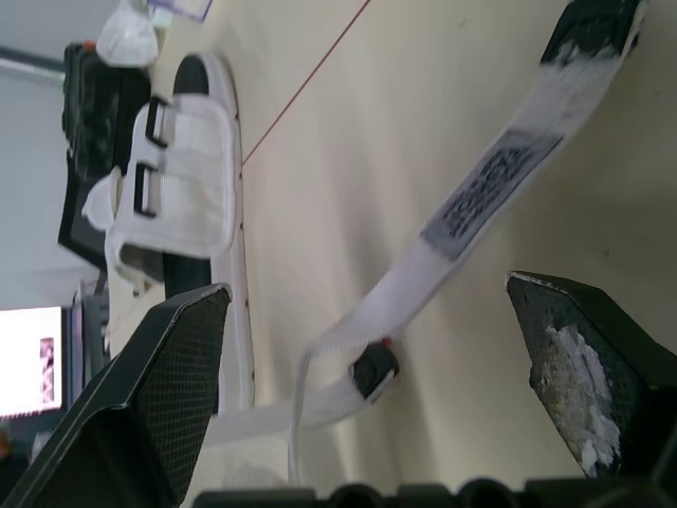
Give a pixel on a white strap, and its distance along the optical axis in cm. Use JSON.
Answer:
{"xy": [476, 201], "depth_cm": 9.6}

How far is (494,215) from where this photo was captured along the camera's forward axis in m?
0.093

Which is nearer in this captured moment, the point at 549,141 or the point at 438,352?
the point at 549,141

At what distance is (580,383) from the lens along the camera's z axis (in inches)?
2.77

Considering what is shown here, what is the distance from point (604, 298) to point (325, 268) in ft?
0.409

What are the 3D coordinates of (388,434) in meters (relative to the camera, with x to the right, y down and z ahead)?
(0.018, 0.062, 0.148)

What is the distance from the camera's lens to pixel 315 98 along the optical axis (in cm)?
20.0

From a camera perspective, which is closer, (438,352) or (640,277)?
(640,277)

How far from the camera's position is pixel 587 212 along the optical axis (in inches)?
3.70

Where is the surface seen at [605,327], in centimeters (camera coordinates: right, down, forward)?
(4.2, 1.1, 6.5)

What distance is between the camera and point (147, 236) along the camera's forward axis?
0.781 feet

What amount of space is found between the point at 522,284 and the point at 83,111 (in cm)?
49.1

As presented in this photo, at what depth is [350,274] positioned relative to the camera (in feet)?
0.558

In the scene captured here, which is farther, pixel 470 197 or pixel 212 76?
pixel 212 76

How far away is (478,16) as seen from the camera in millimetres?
123

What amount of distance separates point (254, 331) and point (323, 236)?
8.9cm

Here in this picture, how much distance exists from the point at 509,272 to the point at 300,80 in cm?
15.9

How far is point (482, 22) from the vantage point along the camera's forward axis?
0.399 ft
